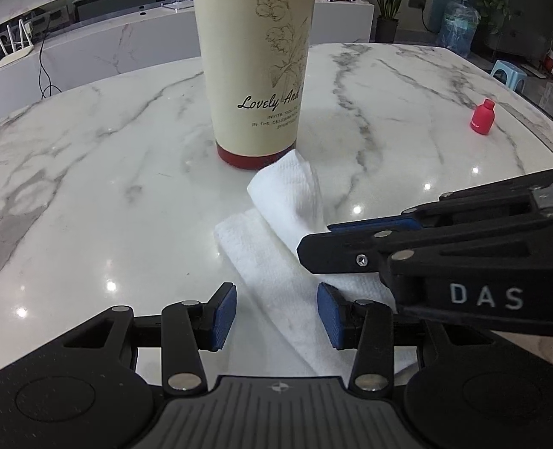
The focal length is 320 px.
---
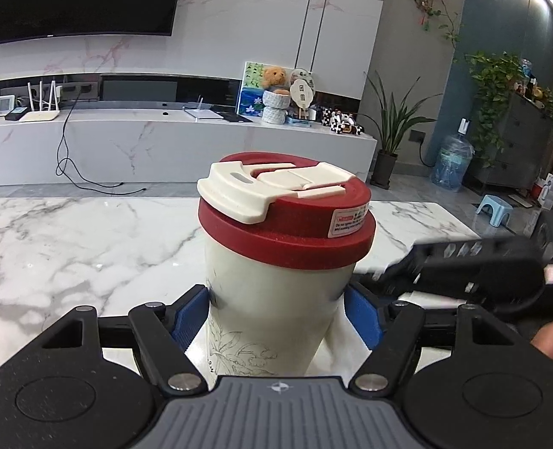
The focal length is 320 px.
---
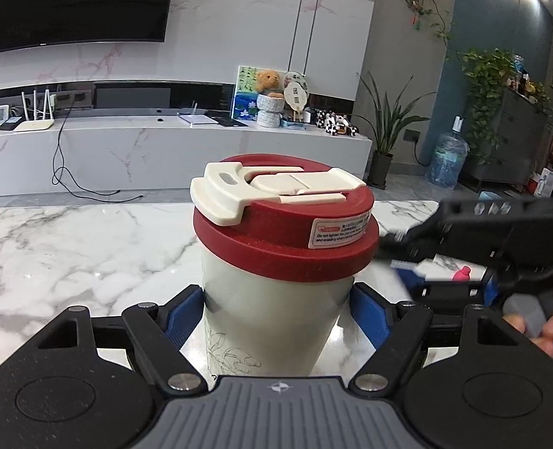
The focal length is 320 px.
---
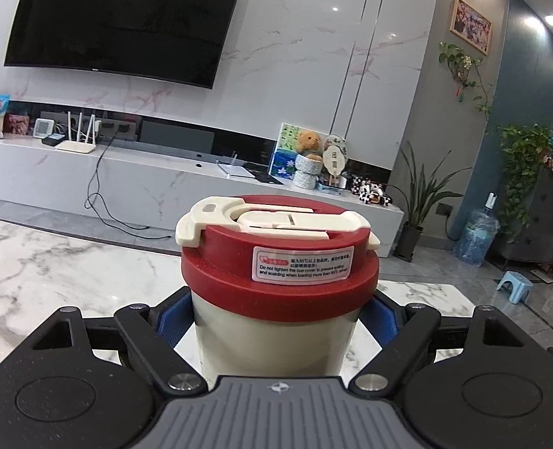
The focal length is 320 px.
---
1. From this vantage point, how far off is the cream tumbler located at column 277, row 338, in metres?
About 0.099m from the camera.
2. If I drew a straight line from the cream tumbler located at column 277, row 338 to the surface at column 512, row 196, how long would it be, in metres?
About 2.879m, straight-line.
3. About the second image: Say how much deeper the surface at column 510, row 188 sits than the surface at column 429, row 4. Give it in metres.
By about 1.106m.
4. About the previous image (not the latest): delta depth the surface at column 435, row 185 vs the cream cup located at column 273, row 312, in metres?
It's 2.211m deeper.
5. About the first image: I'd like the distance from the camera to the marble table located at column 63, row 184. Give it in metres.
It's 0.235m away.
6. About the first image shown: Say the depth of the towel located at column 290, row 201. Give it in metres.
Depth: 0.162m.
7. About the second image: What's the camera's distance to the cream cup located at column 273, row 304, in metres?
It's about 0.114m away.
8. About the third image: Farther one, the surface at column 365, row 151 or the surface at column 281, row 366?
That's the surface at column 365, row 151.
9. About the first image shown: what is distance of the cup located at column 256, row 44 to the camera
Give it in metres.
That's 0.164m.
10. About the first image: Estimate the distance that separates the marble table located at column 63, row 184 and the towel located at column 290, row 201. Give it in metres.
Close to 0.210m.
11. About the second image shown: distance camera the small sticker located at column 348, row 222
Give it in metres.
I'd say 0.109m.
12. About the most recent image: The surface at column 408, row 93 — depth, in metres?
That's 1.780m.
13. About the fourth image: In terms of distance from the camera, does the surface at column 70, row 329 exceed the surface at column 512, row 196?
Nope.
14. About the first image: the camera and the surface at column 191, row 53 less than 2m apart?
Yep.
